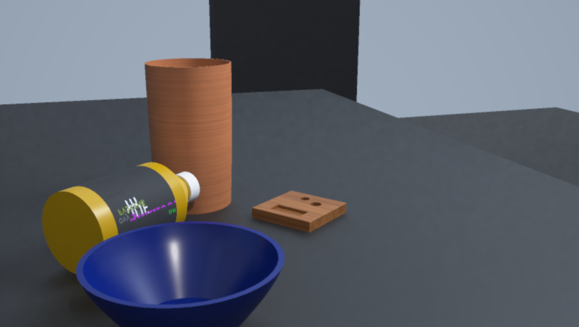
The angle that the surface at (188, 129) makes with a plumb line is 1 deg.
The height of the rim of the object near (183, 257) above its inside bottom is 46 mm.
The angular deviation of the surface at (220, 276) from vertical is 37 deg.
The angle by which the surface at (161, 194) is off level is 60 deg.
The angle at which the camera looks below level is 16 deg.
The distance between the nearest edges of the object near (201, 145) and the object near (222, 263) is 149 mm.
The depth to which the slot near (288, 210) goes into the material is 3 mm.
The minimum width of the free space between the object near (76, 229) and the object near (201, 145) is 7 mm.
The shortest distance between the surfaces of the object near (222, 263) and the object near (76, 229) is 28 mm.
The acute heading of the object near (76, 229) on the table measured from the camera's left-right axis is 60 deg.
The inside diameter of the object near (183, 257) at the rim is 125 mm.
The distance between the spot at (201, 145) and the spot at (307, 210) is 122 mm.
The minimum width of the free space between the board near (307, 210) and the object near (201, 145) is 40 mm.
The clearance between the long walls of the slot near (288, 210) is 14 mm.
